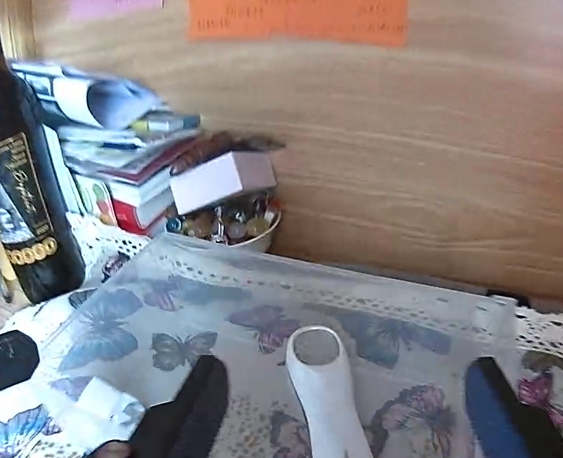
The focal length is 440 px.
- In this picture, how far from the camera is the spot at (358,86)? Reply in plain English.
- The spot at (358,86) appears at a camera distance of 0.355 m.
- What's the depth to the spot at (23,151)? Reply in plain English.
- The spot at (23,151) sits 0.322 m from the camera.
- Work out how far the spot at (23,151) is from the spot at (238,303). Reply in plain English.
- The Euclidean distance from the spot at (23,151) to the spot at (238,303) measures 0.227 m.
- Find the distance between the spot at (238,303) and the camera. Reply in plain English.
- The spot at (238,303) appears at a camera distance of 0.364 m.
- i need the depth for the spot at (48,376)
Reply in plain English.
- The spot at (48,376) appears at a camera distance of 0.295 m.
